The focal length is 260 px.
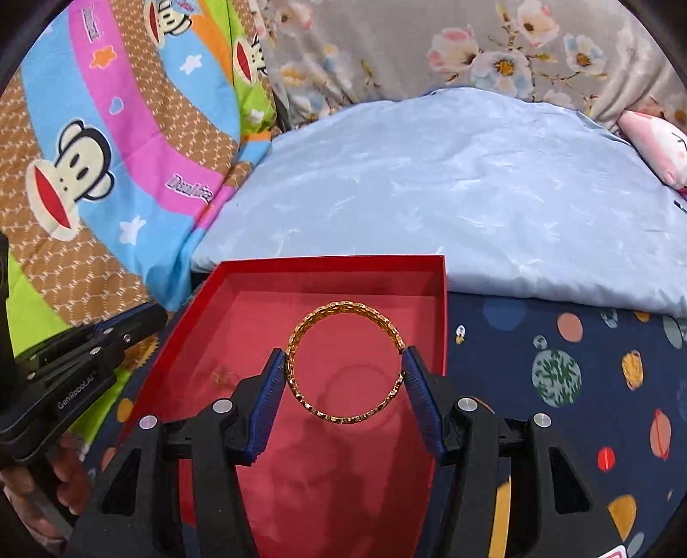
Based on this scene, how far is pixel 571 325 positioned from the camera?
17.6 cm

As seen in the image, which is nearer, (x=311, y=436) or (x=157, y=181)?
(x=311, y=436)

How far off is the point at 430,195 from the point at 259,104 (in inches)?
26.82

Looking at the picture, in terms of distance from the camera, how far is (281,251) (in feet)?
0.952

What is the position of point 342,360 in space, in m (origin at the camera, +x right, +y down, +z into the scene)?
(-0.003, 0.060, 0.217)

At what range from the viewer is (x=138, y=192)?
35.8 centimetres

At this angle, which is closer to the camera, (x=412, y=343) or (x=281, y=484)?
(x=281, y=484)

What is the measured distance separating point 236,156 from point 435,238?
1.594 ft

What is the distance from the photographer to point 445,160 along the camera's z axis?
37.5cm

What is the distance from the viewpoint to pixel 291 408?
19.5 cm

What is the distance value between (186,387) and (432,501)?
245 mm

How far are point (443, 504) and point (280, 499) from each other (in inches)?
4.41

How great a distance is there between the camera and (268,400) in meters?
0.085

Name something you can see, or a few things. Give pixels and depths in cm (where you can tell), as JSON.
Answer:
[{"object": "gold chain bangle", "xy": [346, 363]}, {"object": "open red box", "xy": [275, 271], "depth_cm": 26.7}, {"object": "dark blue planet-print sheet", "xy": [558, 365], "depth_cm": 15.9}]

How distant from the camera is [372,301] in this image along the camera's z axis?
0.825 ft

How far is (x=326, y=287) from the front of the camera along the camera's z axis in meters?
0.264

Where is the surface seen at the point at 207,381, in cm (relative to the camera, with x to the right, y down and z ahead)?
(-13.7, 9.2, 22.8)

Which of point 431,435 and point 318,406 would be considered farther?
point 318,406
